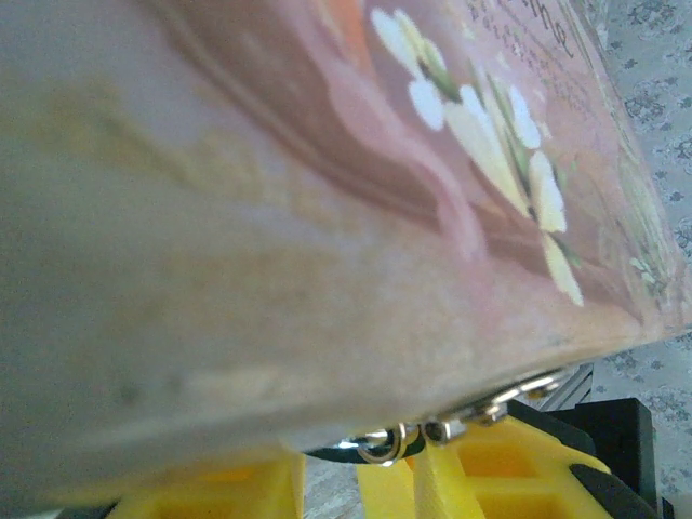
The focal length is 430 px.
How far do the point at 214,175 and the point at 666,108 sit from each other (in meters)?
0.676

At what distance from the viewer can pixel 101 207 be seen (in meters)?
0.033

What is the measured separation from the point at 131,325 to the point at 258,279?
1.1 centimetres

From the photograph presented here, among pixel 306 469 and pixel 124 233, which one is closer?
pixel 124 233

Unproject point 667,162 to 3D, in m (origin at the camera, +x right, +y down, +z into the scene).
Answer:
(0.411, -0.127, 0.545)

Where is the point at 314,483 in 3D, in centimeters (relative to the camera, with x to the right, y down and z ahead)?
(-2.1, 12.5, 23.5)

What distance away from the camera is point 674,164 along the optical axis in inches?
21.29

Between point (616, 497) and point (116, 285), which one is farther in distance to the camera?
point (616, 497)

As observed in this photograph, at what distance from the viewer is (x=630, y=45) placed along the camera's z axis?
21.78 inches

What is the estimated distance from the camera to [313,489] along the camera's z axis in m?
0.234

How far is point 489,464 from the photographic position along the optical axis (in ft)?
0.233

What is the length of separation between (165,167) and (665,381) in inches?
28.63

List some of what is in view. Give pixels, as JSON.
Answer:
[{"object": "box lid", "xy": [325, 216]}, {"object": "metal ring", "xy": [400, 441]}]

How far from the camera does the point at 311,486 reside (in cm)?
23.3

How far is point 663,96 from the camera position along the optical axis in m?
0.538

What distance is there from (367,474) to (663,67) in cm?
64.4

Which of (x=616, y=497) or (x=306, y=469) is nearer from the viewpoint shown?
(x=616, y=497)

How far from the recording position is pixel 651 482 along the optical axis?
136mm
